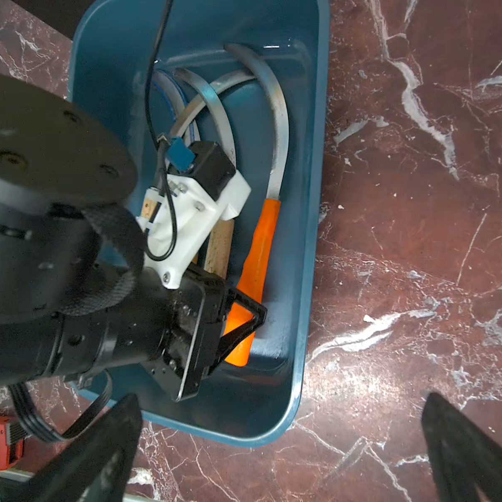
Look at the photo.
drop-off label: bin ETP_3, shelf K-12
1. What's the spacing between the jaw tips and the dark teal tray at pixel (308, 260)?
around 11.9cm
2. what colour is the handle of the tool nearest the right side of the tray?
orange
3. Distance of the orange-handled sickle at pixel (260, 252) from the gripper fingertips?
around 17.4cm
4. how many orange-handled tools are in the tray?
one
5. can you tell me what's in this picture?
a black robot arm with a gripper reaches over a tray of curved-blade tools on a reddish-brown marbled surface.
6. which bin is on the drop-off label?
bin ETP_3
